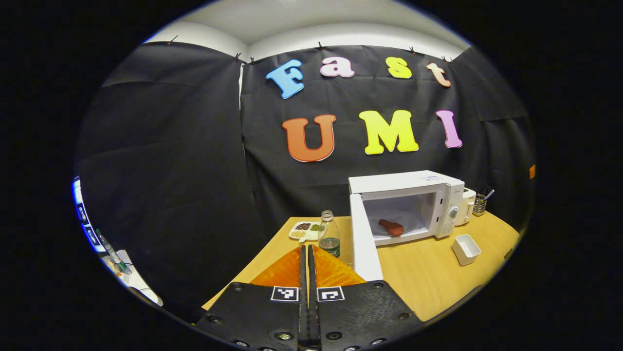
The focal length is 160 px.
How far is pixel (235, 183) from me, looking through this camera? (Unit: centimetres) Digits only.
Answer: 76.3
How far is pixel (313, 78) away from pixel (417, 167)? (Unit: centimetres) Digits only.
Answer: 86.6
Along the viewing direction, how far away is pixel (277, 160)? (Unit: centimetres) Digits only.
Answer: 83.3
Give the depth of pixel (379, 71) relative to the camera. (Unit: centimetres) Digits only.
Answer: 69.9
Pixel (313, 78) — depth? (Unit: centimetres) Digits only.
Answer: 77.3
